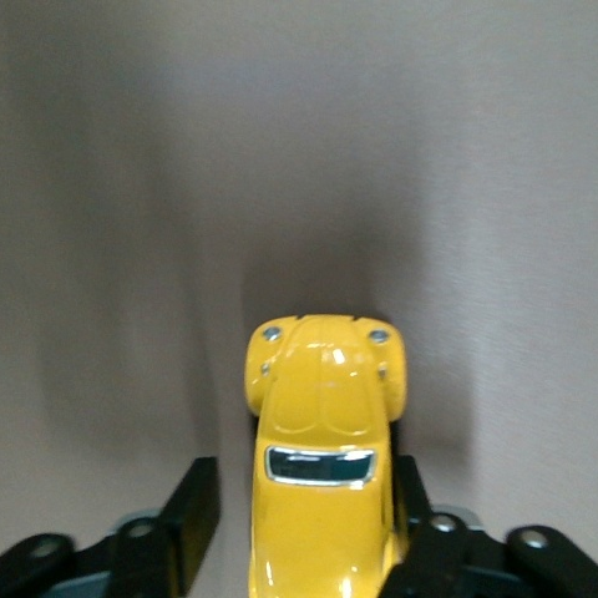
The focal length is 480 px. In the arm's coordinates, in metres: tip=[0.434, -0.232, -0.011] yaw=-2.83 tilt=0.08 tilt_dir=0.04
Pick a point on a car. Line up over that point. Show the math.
Car: pixel (324, 467)
Where the gripper would land: (305, 476)
Error right in the image ≈ 0.011 m
Error up in the image ≈ 0.022 m
Image right, in the arm's axes = (cos(yaw), sin(yaw)) = (cos(-2.83), sin(-2.83)) = (-0.952, -0.307)
Image up, in the arm's axes = (-sin(yaw), cos(yaw)) = (0.307, -0.952)
Move = error right × image right + error up × image up = 0.011 × (-0.952, -0.307) + 0.022 × (0.307, -0.952) = (-0.004, -0.024) m
New position = tip + move = (0.434, -0.232) + (-0.004, -0.024) = (0.430, -0.256) m
Length of the move = √((-0.004)² + (-0.024)²) = 0.024 m
Already lined up (within 0.02 m)? 0.024 ≥ 0.02, so no
